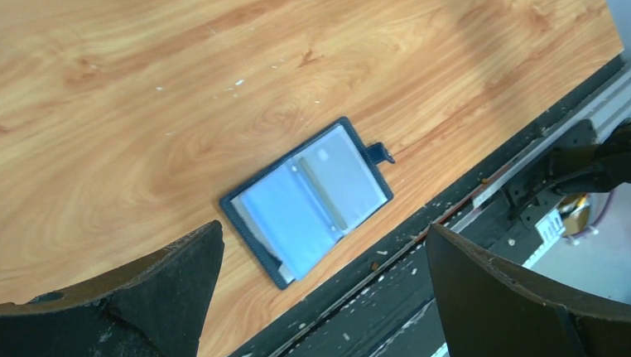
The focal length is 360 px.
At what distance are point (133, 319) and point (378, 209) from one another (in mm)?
316

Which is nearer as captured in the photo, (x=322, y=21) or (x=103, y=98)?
(x=103, y=98)

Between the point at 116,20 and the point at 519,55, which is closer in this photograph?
the point at 116,20

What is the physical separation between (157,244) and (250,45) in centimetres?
20.1

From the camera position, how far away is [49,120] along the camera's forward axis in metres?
0.287

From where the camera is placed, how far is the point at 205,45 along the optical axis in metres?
0.332

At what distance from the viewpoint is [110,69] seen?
30.4 cm

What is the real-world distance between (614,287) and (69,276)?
704 millimetres

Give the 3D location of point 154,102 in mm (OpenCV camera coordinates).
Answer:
(-139, -66, 315)

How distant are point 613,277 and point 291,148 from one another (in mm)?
541

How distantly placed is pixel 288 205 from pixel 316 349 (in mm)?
152

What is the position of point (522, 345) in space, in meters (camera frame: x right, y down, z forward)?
(0.045, 0.037, 0.075)

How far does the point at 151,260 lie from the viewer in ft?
0.327

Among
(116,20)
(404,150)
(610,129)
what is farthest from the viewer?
(610,129)

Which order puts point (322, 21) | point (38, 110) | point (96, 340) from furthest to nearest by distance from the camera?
point (322, 21)
point (38, 110)
point (96, 340)

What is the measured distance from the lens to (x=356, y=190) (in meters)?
0.367

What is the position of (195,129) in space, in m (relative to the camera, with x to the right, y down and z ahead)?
(-0.108, -0.044, 0.325)

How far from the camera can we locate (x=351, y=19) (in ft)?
1.266

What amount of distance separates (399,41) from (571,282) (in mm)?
418

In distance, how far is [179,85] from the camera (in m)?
0.322

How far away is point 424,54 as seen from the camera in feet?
1.372

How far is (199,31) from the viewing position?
33.0cm

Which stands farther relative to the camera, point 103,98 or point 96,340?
point 103,98
